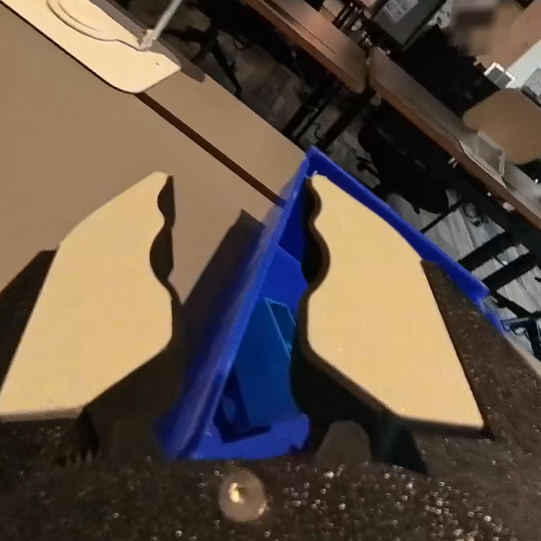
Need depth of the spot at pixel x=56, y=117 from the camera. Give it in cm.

roughly 32.6 cm

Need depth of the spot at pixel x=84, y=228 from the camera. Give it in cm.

roughly 9.4 cm

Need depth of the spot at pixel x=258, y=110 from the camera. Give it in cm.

roughly 260.6 cm

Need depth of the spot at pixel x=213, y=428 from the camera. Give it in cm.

roughly 26.6 cm

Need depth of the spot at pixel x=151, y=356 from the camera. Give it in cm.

roughly 7.0 cm

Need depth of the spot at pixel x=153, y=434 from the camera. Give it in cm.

roughly 6.1 cm

